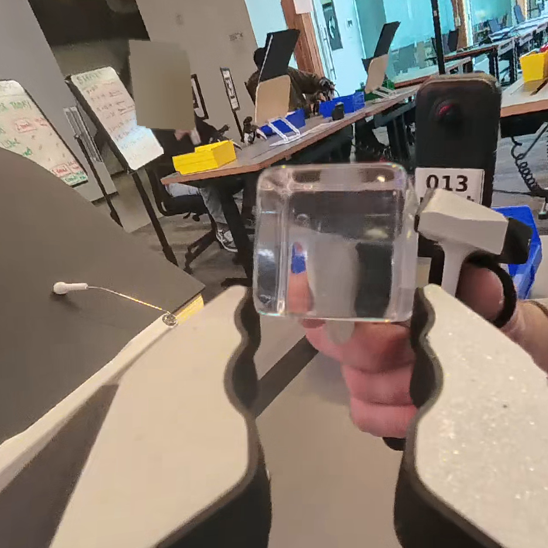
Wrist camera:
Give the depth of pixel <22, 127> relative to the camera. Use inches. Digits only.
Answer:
58.8
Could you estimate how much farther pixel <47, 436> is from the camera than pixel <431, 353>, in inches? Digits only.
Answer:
8.6
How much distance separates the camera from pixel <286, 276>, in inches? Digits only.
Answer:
4.8
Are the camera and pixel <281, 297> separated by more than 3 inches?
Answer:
yes
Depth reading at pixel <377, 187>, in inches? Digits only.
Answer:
4.6
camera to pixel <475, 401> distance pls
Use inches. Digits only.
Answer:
3.1
